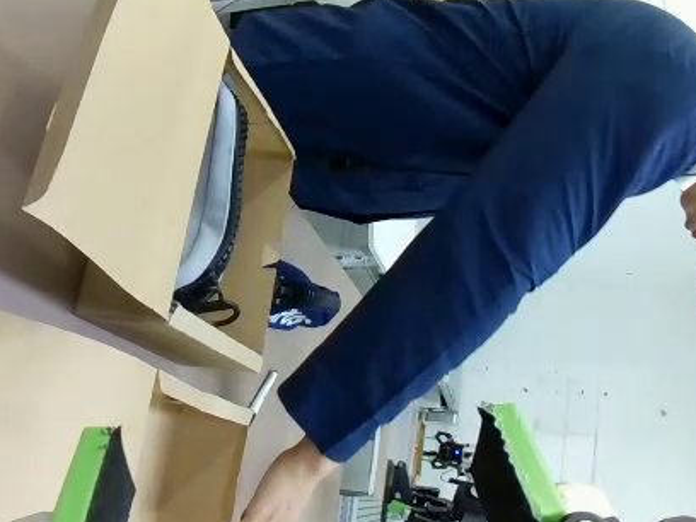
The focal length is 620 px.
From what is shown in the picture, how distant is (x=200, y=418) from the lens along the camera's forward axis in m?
0.553

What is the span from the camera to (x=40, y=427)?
29.7 cm

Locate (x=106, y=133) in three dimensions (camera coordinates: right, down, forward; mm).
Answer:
(-122, -66, 295)

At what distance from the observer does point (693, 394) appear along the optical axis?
291.5 cm

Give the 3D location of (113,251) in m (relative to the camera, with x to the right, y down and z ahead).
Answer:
(-0.128, -0.005, 0.322)

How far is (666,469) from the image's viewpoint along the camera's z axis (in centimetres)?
279.0

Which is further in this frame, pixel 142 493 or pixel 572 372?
pixel 572 372

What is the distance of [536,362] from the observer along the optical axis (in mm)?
3245

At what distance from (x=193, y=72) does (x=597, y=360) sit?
10.403 ft

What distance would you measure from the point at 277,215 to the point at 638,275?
3.180 meters

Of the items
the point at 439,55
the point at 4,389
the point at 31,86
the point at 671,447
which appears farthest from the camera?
the point at 671,447

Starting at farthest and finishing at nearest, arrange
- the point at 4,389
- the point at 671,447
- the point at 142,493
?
1. the point at 671,447
2. the point at 142,493
3. the point at 4,389

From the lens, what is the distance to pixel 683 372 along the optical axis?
9.779ft

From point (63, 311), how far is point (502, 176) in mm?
395

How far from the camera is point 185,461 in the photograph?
0.543 meters

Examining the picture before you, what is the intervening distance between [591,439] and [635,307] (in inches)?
30.37

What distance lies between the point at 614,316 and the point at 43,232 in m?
3.314

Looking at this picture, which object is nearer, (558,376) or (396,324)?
(396,324)

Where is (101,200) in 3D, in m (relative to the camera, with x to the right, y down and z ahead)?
(-0.126, -0.032, 0.300)

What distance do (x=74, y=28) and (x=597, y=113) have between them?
0.467m

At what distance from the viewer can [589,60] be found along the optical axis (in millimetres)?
573

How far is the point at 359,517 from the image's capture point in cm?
210.3

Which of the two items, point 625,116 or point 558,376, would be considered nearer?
point 625,116
